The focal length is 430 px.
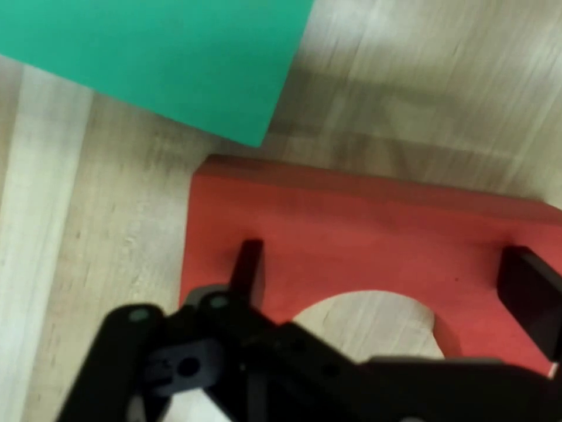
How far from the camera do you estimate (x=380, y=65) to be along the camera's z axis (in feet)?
0.548

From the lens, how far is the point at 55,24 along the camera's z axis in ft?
0.426

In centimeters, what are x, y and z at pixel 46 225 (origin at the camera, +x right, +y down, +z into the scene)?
(-10.1, 0.6, 19.1)

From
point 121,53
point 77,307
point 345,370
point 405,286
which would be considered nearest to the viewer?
point 345,370

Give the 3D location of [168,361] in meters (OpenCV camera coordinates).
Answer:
(-0.028, 0.038, 0.109)

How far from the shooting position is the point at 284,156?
17.9cm

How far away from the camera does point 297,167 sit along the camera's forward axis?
176 millimetres

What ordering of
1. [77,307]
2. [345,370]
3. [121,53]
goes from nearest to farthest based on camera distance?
1. [345,370]
2. [121,53]
3. [77,307]

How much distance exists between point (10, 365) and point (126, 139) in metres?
0.127

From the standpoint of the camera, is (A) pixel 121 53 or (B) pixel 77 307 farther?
(B) pixel 77 307

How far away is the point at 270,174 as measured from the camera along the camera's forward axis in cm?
16.2

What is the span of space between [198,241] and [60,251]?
79mm

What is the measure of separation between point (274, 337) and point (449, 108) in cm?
12.7

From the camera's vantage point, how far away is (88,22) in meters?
0.130

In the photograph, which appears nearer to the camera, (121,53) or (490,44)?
(121,53)

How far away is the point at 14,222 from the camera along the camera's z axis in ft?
0.626

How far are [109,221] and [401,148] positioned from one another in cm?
12.9

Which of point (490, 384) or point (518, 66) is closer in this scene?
point (490, 384)

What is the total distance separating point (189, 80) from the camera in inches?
5.32

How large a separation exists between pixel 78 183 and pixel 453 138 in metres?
0.158

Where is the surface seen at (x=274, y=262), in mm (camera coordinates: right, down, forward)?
(-2, 19, 157)

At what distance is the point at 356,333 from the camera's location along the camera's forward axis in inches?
8.06

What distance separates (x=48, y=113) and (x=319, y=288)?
12.7 cm
